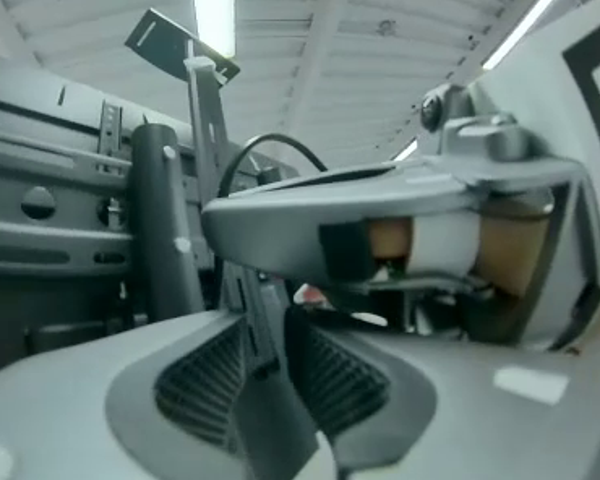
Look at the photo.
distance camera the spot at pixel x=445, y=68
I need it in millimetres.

2141

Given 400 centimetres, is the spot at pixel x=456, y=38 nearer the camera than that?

yes

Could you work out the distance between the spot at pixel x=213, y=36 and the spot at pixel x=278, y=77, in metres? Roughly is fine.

0.95

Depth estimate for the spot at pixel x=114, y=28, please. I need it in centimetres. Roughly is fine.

84

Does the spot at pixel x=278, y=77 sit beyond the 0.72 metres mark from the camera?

yes

